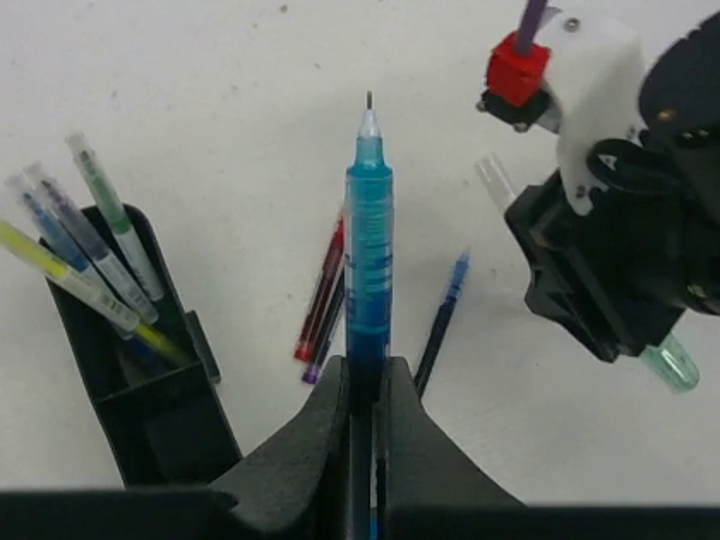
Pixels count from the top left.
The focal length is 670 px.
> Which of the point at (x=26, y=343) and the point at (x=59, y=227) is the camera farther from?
the point at (x=26, y=343)
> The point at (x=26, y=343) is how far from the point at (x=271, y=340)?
5.5 in
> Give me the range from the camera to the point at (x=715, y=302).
10.0 in
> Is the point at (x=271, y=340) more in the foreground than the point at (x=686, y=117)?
nope
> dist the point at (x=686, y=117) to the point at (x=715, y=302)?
3.9 in
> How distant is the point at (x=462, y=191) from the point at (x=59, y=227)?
10.3 in
